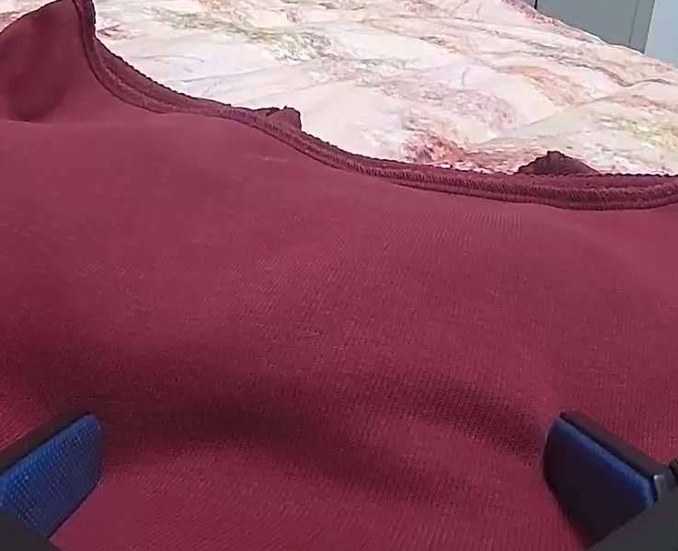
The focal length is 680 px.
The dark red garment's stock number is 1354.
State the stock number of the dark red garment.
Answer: 1354
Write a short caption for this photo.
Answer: A gripper reaches over a dark red garment lying on a patterned bedspread.
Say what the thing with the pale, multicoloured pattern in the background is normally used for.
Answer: Covering a bed
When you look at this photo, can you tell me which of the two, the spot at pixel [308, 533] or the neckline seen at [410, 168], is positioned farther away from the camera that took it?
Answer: the neckline seen at [410, 168]
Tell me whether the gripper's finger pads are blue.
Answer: Yes, the pads on both gripper fingers are blue.
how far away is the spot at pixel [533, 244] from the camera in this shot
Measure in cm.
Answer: around 21.8 cm
